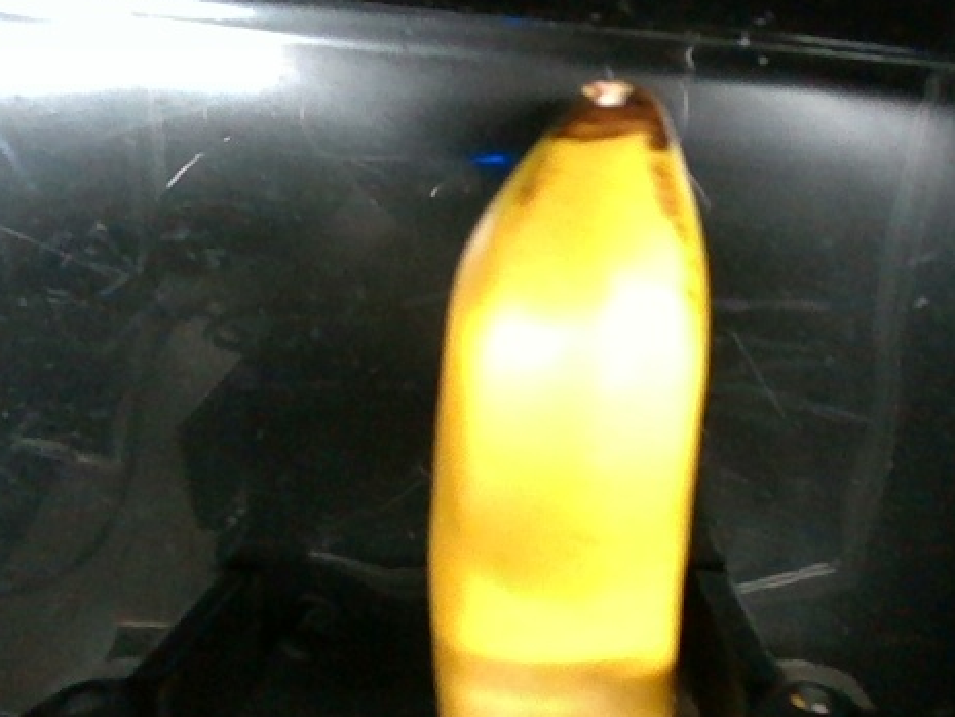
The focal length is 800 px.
The banana at column 571, row 459: does the gripper go up or down in its camera picture to point straight at it?
Answer: Up.
Camera-to-banana at column 571, row 459 range? Roughly is fine.
Answer: 4 inches.
